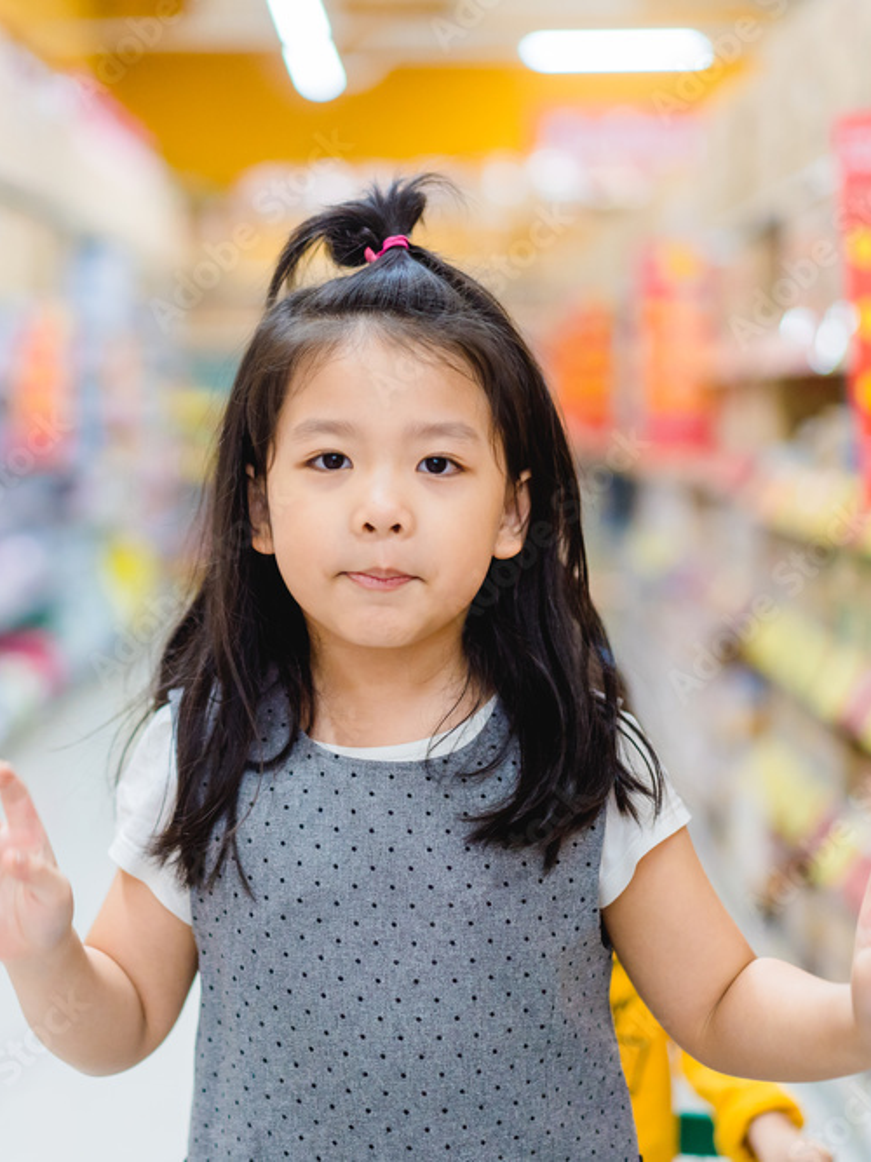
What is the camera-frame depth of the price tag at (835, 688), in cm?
342.6
